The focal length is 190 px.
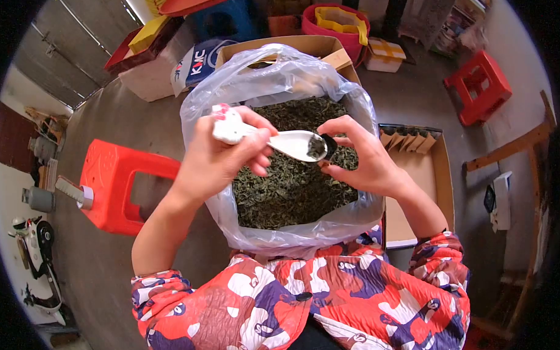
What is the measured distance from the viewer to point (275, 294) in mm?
190

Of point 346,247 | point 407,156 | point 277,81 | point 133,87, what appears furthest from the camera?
point 133,87

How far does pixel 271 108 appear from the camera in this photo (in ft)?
1.13

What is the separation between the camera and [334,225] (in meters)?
0.28

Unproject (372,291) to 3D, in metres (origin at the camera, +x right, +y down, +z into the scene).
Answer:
(0.128, 0.161, 0.199)

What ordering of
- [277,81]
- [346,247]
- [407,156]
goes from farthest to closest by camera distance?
[407,156] > [346,247] > [277,81]

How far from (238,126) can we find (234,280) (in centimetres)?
18.4

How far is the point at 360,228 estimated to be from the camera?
284mm

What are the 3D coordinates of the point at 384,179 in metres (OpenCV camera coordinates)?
(0.140, 0.006, 0.223)

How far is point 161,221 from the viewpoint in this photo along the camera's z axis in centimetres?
18.2

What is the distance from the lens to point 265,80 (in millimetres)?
253

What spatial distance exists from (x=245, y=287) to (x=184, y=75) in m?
0.78

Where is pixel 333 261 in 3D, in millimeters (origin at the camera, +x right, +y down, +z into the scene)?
(85, 135, 265)

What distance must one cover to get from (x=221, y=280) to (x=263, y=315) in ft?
0.22

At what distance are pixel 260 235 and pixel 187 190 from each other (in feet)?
0.48

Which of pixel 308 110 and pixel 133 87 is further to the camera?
pixel 133 87

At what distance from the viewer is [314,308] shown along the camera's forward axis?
0.18 meters

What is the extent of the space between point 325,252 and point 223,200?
21.6cm

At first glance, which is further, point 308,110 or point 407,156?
point 407,156

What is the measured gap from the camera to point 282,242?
28.1 centimetres

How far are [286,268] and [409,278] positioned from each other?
0.624 ft

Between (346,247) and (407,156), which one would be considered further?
(407,156)

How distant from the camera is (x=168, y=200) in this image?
179mm
